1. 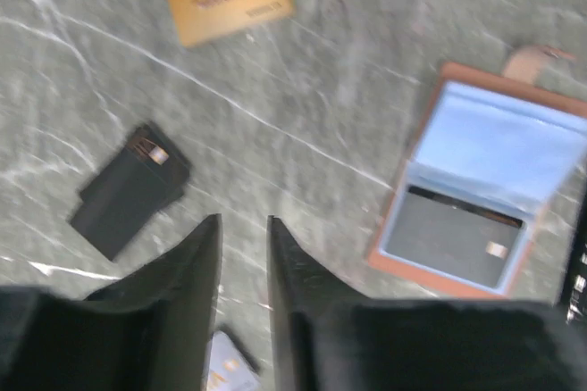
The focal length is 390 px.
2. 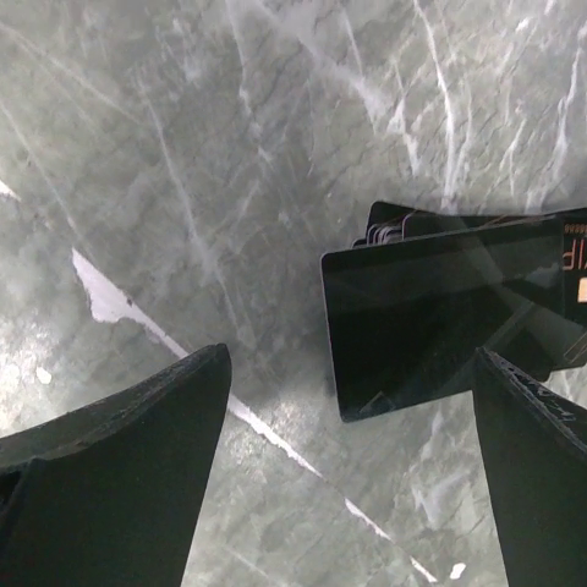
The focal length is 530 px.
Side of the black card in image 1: left.
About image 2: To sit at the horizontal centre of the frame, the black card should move left.
